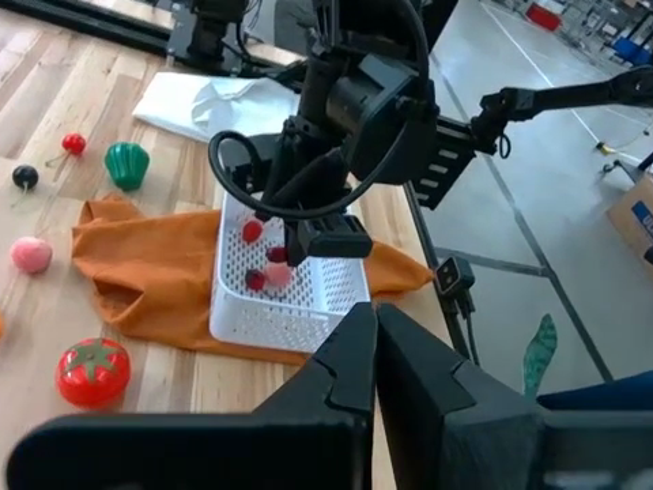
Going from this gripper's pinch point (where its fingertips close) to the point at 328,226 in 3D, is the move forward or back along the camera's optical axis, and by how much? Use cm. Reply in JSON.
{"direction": "forward", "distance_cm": 25.1}

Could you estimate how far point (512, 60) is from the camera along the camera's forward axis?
4.609 m

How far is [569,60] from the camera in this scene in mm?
5192

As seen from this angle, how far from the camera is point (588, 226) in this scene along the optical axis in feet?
9.832

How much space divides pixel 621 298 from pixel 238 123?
105.11 inches

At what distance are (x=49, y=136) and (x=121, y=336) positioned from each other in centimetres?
29.8

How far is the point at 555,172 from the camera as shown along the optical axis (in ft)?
11.227

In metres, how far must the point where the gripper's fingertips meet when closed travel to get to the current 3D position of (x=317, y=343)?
0.347

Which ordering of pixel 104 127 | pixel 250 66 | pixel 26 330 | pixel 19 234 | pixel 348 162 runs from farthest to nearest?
pixel 250 66
pixel 104 127
pixel 19 234
pixel 26 330
pixel 348 162

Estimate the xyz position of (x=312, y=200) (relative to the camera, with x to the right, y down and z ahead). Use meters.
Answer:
(-0.012, -0.037, 0.375)

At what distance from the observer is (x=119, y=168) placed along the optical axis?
523 mm

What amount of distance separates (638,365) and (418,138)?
8.177 ft

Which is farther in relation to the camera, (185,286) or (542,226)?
(542,226)

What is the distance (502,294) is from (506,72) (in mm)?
3000

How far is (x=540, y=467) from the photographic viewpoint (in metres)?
0.036

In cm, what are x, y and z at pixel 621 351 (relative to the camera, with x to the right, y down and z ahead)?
(151.2, 54.7, 218.5)

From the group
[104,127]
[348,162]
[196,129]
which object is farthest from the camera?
[196,129]

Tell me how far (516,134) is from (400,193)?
3328 millimetres

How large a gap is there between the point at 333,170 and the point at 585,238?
3040 millimetres

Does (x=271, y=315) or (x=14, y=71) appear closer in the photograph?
(x=271, y=315)

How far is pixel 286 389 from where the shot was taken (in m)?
0.064

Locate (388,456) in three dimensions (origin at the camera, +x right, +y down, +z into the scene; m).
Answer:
(0.063, 0.212, 0.437)

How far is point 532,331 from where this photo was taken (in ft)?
6.681

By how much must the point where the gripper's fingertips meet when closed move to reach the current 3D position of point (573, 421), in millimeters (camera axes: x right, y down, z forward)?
(6, -6, -74)

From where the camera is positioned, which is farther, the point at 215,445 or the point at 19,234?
the point at 19,234

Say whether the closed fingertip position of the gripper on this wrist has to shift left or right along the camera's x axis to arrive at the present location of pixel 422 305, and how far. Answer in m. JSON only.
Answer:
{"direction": "right", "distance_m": 0.117}

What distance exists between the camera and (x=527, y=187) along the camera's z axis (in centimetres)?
305.8
